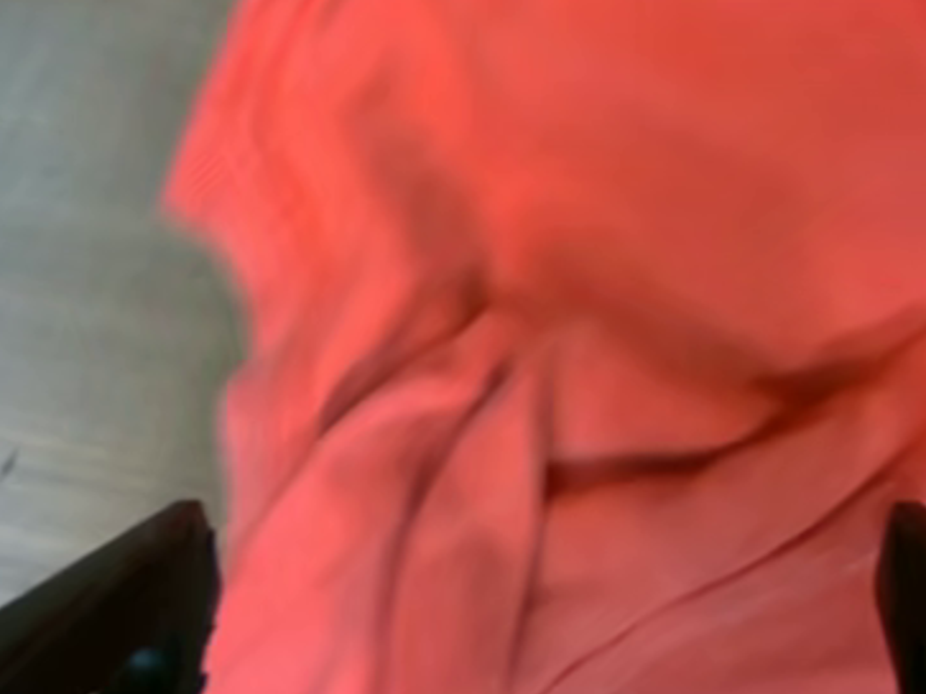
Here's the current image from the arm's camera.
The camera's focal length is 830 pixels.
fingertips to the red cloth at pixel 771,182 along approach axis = 14 centimetres.
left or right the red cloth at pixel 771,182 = Right.
